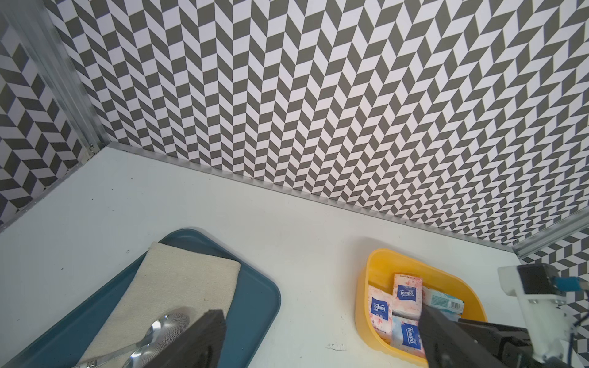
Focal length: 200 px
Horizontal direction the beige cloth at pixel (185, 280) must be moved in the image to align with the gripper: right.
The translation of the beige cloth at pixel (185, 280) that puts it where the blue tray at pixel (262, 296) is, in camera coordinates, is 0.114 meters to the right, 0.038 meters down and 0.032 meters forward.
